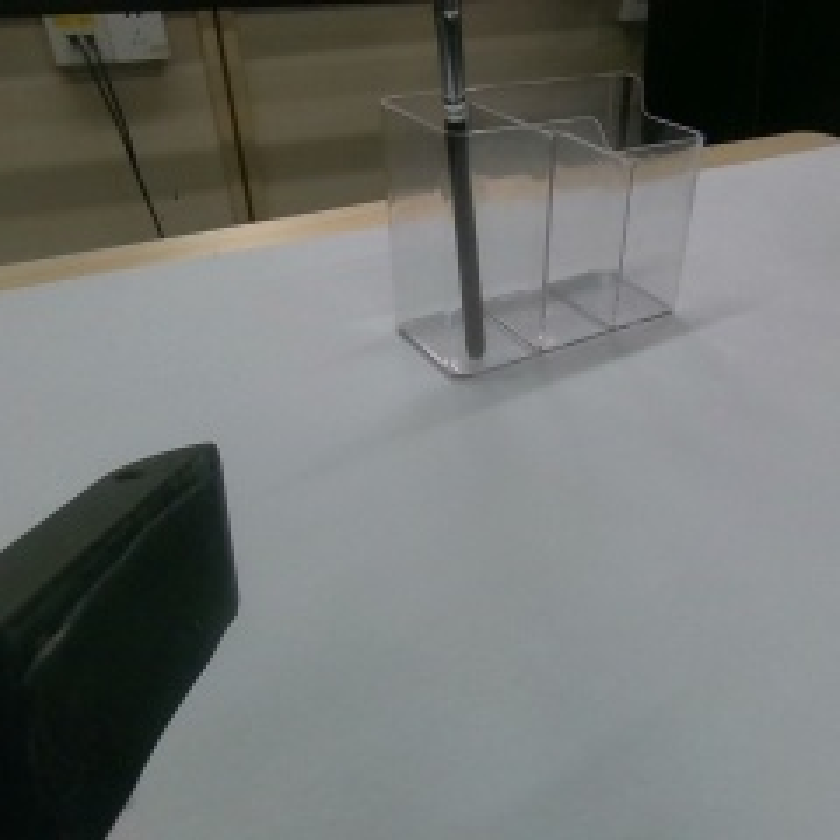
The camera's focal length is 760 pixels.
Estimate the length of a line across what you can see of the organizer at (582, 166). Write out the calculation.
True size: about 13.1 cm
Opposite edges: (393, 238), (690, 212)
Size in pixels = sqrt((690 - 393)^2 + (238 - 212)^2) = 298 px
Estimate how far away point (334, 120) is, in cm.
150.1
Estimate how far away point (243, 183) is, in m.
1.445
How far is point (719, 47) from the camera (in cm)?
142.2
